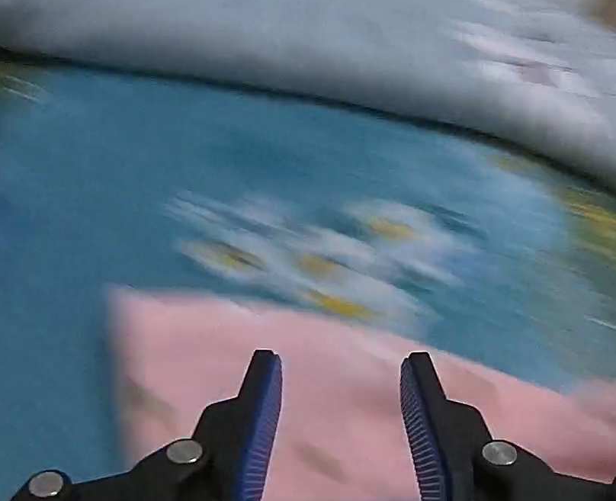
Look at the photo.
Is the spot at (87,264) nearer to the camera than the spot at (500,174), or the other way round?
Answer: the spot at (87,264)
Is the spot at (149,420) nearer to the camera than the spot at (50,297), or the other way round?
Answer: the spot at (149,420)
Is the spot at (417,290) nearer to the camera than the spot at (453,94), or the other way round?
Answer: the spot at (417,290)
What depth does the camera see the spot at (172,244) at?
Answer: 32.4 centimeters
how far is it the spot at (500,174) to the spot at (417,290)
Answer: 21.0 centimeters
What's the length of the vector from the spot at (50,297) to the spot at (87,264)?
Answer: 3.6 centimeters
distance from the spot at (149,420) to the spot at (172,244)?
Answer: 13.9 centimeters
